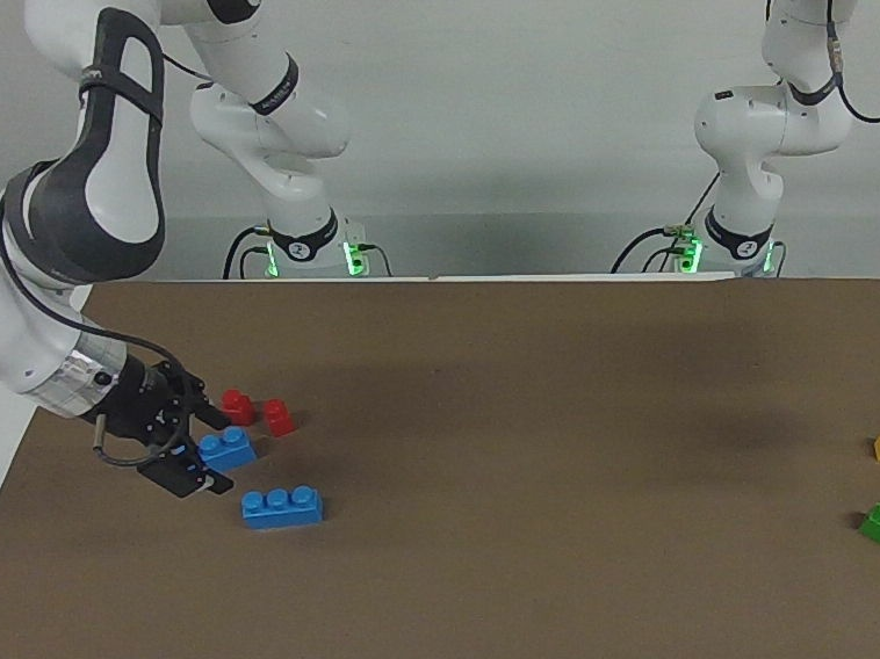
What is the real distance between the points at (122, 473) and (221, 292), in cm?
36.4
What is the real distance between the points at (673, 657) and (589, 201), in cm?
132.6
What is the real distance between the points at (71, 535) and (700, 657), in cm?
83.6
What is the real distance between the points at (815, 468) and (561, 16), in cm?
108.2
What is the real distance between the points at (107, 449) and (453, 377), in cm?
51.0
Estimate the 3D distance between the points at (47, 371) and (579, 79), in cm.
134.8
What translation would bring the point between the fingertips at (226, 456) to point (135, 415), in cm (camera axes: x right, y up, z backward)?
-3.4, 4.5, 12.5
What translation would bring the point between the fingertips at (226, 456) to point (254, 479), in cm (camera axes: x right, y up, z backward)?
-4.9, -4.4, -20.7
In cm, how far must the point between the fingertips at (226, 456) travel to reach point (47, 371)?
22.5
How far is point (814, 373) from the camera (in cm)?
113.5
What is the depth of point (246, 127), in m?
1.09
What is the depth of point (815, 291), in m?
1.24
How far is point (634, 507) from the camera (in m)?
0.99
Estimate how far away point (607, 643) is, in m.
0.88
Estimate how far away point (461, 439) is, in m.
1.05
